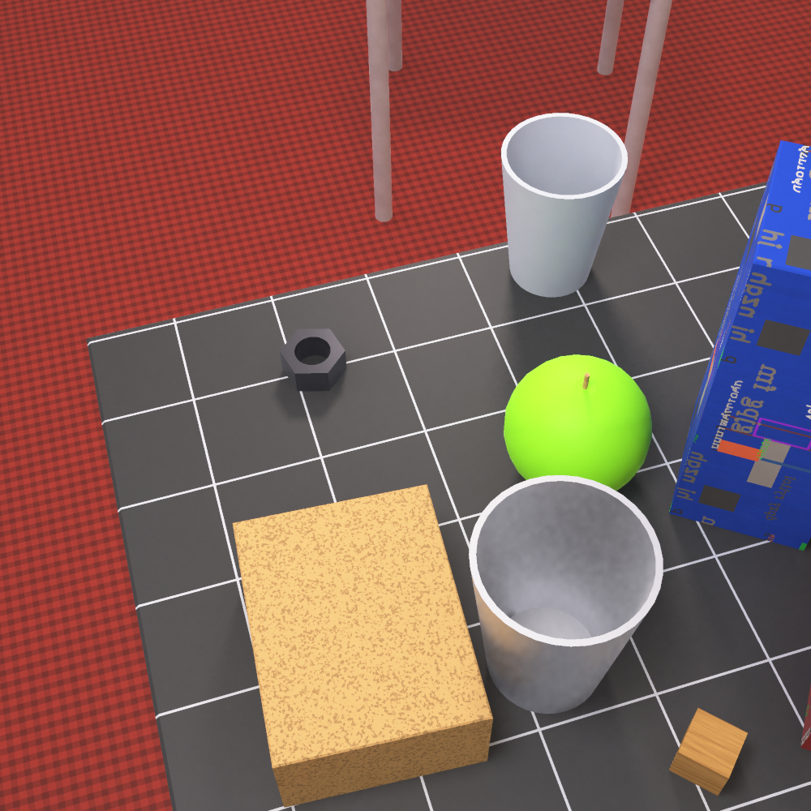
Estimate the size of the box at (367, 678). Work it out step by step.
Real size ≈ 13.0 cm
Endpoints: (327, 504), (391, 781)
Apparent size = sqrt((391 - 327)^2 + (781 - 504)^2) = 284 px
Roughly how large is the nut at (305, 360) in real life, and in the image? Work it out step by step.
Real size ≈ 3.6 cm
Endpoints: (282, 361), (346, 359)
Apparent size = sqrt((346 - 282)^2 + (361 - 359)^2) = 64 px
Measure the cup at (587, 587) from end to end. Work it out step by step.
Real size ≈ 7.7 cm
Endpoints: (477, 607), (662, 574)
Apparent size = sqrt((662 - 477)^2 + (607 - 574)^2) = 188 px
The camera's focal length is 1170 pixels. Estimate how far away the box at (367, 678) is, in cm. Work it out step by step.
Depth = focal length * real size / apparent size = 1170 * 13.0 / 284 = 53.6 cm
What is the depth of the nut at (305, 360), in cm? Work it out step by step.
Depth = focal length * real size / apparent size = 1170 * 3.6 / 64 = 65.8 cm
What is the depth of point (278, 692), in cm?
50.2
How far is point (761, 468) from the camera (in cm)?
55.8
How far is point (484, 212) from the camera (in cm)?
190.0
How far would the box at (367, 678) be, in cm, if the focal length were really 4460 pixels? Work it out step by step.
Depth = focal length * real size / apparent size = 4460 * 13.0 / 284 = 204.2 cm
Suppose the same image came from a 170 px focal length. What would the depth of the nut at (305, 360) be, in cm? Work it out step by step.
Depth = focal length * real size / apparent size = 170 * 3.6 / 64 = 9.6 cm
